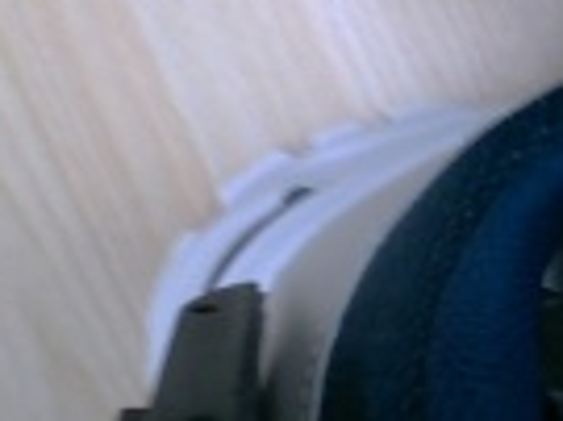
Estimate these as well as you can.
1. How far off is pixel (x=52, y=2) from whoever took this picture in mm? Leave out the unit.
164
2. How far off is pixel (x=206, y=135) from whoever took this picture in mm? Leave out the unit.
164
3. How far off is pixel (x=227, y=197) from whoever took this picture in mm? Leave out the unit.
164
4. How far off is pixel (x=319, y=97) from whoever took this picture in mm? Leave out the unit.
163
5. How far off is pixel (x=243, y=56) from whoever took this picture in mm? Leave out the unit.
163
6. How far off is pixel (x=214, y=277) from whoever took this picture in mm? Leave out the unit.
156
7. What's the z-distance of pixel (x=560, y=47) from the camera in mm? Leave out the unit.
162
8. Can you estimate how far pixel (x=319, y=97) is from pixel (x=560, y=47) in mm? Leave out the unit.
43
